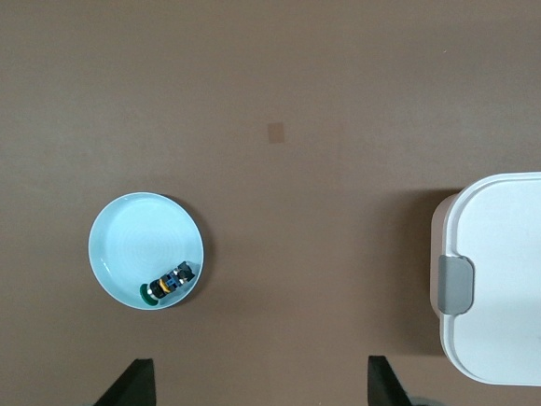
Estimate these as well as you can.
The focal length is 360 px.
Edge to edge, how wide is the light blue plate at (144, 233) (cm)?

Approx. 18.3 centimetres.

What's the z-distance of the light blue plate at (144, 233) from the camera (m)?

Approx. 0.570 metres.

